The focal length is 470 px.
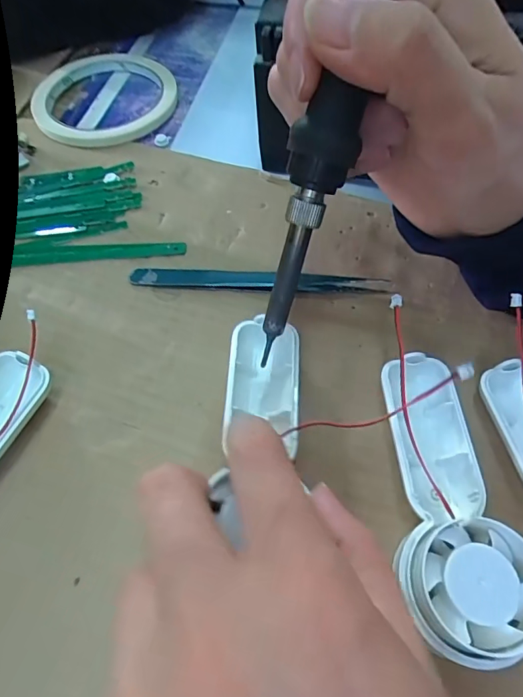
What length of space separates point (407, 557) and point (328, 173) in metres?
0.135

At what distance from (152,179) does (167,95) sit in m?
0.078

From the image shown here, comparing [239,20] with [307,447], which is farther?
[239,20]

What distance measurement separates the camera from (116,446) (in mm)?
201

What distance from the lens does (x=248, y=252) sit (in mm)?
249

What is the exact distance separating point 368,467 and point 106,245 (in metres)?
0.176

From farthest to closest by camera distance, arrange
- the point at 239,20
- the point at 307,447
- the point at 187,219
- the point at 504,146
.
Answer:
1. the point at 239,20
2. the point at 187,219
3. the point at 307,447
4. the point at 504,146

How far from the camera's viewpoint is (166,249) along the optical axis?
0.820 ft

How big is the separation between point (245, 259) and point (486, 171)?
0.127 metres

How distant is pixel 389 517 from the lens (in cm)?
18.7

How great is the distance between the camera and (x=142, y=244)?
0.252m

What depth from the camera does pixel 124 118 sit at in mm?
316

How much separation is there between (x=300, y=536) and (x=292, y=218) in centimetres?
10.0

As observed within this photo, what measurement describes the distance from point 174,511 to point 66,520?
0.302 feet

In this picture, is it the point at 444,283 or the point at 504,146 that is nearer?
the point at 504,146

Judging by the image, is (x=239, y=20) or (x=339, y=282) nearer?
(x=339, y=282)

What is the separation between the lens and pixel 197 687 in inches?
3.72

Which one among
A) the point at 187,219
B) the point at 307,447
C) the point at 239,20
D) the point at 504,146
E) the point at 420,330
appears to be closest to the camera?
the point at 504,146

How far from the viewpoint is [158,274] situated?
242mm

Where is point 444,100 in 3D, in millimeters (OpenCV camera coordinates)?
(51, -69, 129)

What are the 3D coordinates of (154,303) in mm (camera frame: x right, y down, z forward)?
(-55, -23, 237)

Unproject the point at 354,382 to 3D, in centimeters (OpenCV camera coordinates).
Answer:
(4.3, 1.6, 21.8)

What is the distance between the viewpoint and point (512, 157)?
0.146 metres
